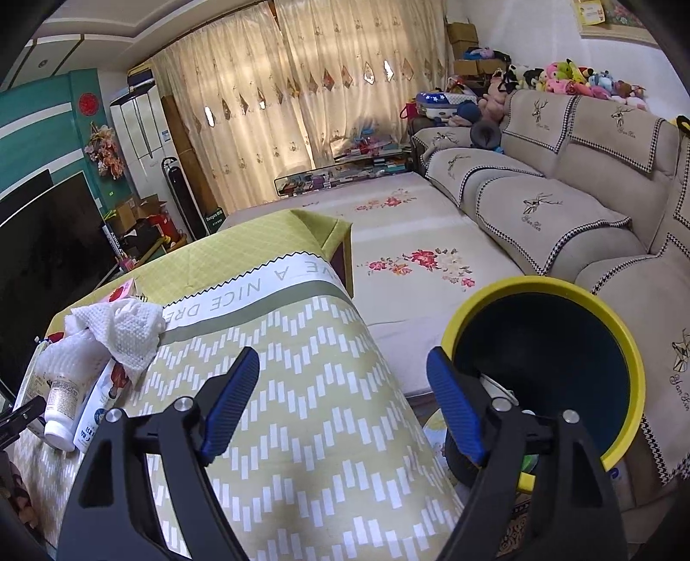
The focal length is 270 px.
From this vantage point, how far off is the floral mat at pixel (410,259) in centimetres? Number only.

115

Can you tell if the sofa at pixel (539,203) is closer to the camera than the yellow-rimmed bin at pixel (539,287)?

No

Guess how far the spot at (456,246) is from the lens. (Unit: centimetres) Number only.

115

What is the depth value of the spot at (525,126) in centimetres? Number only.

119

